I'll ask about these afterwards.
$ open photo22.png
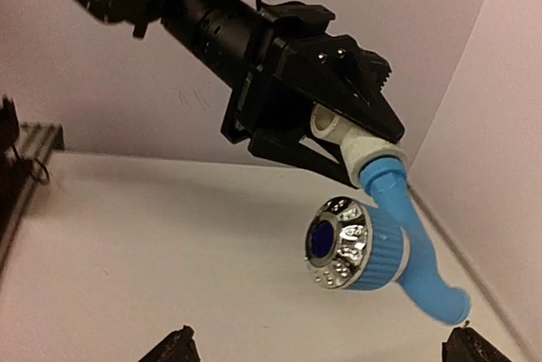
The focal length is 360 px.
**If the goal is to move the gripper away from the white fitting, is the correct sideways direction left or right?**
Left.

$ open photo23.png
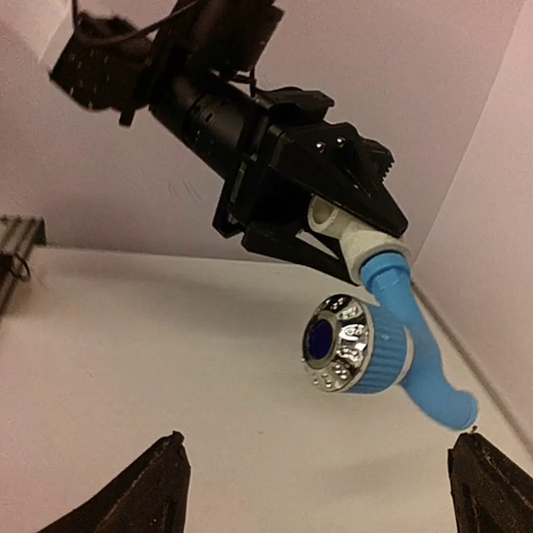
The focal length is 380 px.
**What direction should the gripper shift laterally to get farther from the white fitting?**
Left.

